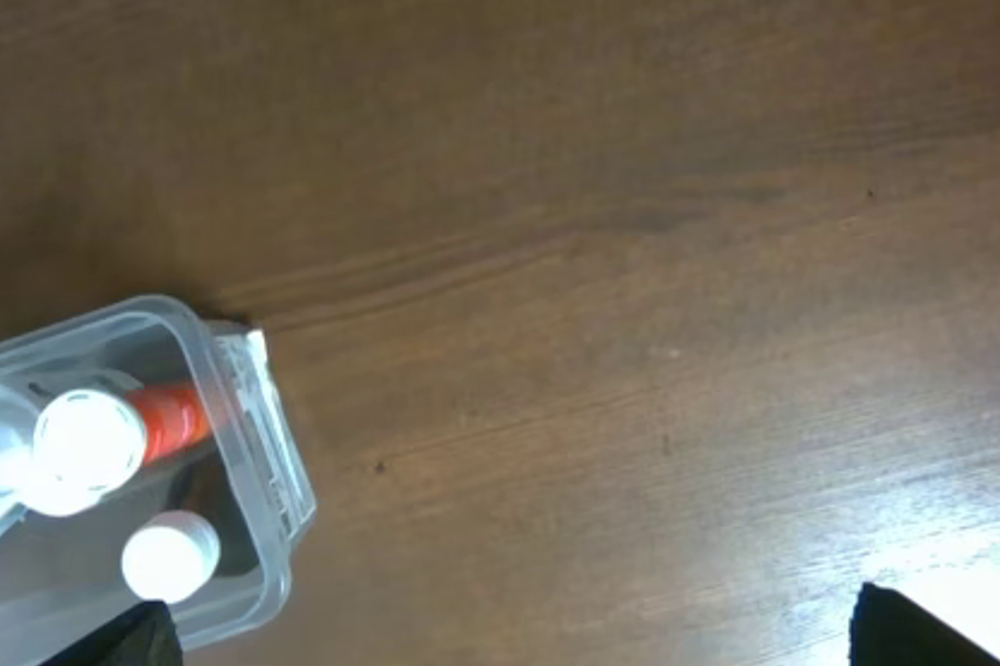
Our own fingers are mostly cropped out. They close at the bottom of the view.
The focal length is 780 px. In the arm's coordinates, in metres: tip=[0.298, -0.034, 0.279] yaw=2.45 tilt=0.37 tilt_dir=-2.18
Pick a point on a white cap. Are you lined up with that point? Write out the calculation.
White cap: at (171, 549)
Where the gripper would land: (504, 393)
Offset right in the picture ≈ -0.119 m
Offset up in the picture ≈ -0.047 m
Picture right, in the arm's axes = (cos(yaw), sin(yaw)) = (cos(2.45), sin(2.45)) = (-0.770, 0.638)
Picture up, in the arm's axes = (-sin(yaw), cos(yaw)) = (-0.638, -0.770)
Move = offset right * picture right + offset up * picture up = -0.119 * (-0.770, 0.638) + (-0.047) * (-0.638, -0.770) = (0.122, -0.040) m
Goal = tip + move = (0.298, -0.034) + (0.122, -0.040) = (0.420, -0.074) m
Length of the move = sqrt(0.122^2 + (-0.040)^2) = 0.128 m
Lined up (within 0.02 m)? 0.128 >= 0.02, so no
